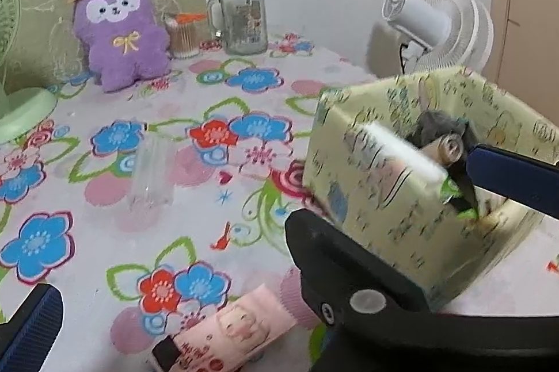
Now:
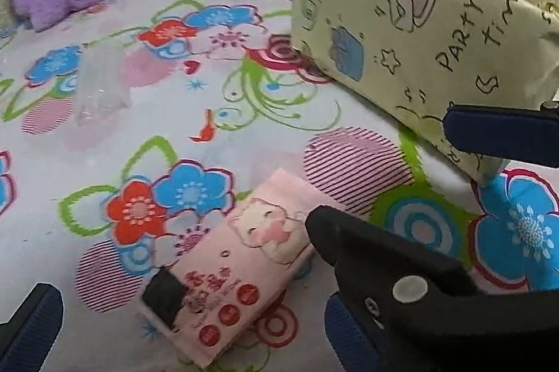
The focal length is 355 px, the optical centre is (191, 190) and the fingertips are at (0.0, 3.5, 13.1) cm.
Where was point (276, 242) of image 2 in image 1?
[243, 337]
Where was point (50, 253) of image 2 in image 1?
[96, 306]
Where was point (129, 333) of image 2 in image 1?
[139, 371]
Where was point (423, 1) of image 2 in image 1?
[388, 191]
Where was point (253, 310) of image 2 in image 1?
out of view
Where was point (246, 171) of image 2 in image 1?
[240, 280]
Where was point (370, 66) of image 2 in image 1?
[350, 218]
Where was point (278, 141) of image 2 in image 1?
[269, 262]
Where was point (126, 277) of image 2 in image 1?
[144, 335]
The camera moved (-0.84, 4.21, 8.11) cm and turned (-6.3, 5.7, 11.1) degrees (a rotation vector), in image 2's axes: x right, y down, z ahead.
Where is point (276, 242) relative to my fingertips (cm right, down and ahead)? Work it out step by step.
In image 1: (243, 337)
Lens distortion: too large to triangulate
Depth ≈ 14.2 cm
Right of the camera = (x − centre x) × depth / focal length = (276 − 191) × 14.2 / 355 = 3.4 cm
Down from the camera = (y − centre y) × depth / focal length = (242 − 190) × 14.2 / 355 = 2.1 cm
Offset = (right, down, depth) − fingertips = (3.4, 2.1, 14.2) − (0.0, 3.5, 13.1) = (3.4, -1.4, 1.1) cm
Between the fingers? maybe
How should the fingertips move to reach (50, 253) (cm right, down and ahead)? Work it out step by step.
In image 1: (96, 306)
Lens distortion: too large to triangulate
Depth ≈ 17.7 cm
Right of the camera ≈ -7.5 cm
Down from the camera ≈ 3.4 cm
Offset = (right, down, depth) − fingertips = (-7.5, 3.4, 17.7) − (0.0, 3.5, 13.1) = (-7.5, -0.1, 4.6) cm
Between the fingers? no
